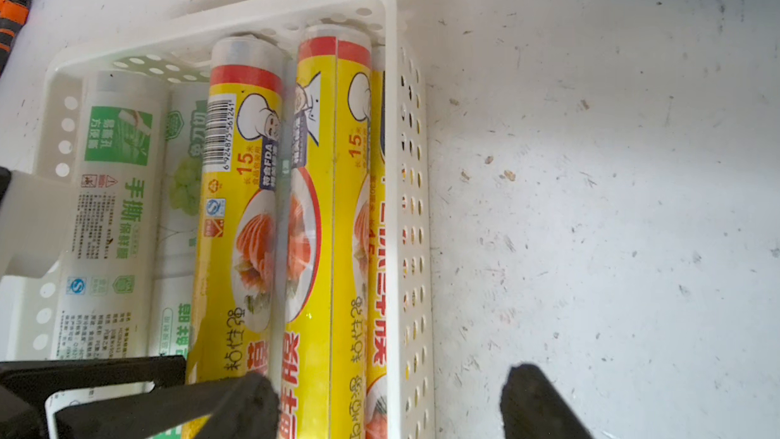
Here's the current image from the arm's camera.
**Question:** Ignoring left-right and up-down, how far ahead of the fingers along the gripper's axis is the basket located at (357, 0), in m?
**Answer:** 0.156 metres

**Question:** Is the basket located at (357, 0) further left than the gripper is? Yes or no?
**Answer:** yes

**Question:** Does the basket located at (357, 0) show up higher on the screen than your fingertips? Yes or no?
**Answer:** yes

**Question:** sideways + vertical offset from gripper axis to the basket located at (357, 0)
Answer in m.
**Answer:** left by 0.013 metres, up by 0.059 metres

